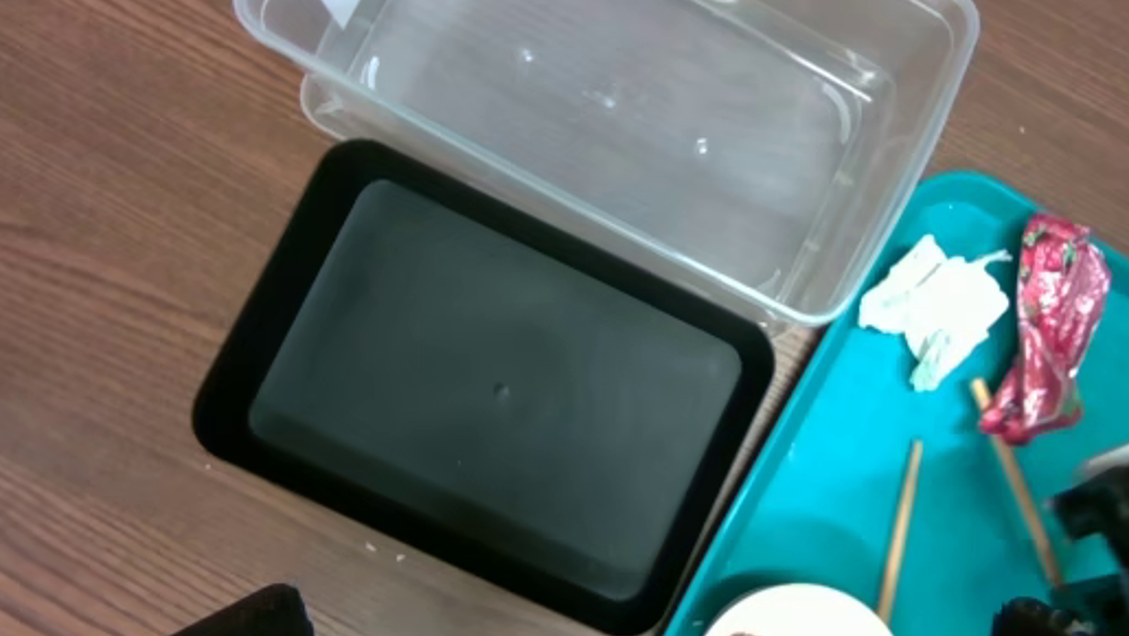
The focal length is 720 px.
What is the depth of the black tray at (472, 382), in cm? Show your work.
True size ~ 28.0 cm
Edge pixels: (260, 282), (716, 492)
Size in pixels = sqrt((716 - 260)**2 + (492 - 282)**2) = 502 px
Depth = focal length * true size / size in pixels = 720 * 28.0 / 502 = 40.2 cm
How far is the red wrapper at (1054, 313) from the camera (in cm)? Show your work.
True size ~ 13.5 cm
Edge pixels: (1025, 442), (1075, 224)
Size in pixels = sqrt((1075 - 1025)**2 + (442 - 224)**2) = 224 px
Depth = focal length * true size / size in pixels = 720 * 13.5 / 224 = 43.4 cm
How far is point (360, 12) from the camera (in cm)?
39.7
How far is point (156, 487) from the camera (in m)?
0.395
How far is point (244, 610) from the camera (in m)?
0.082
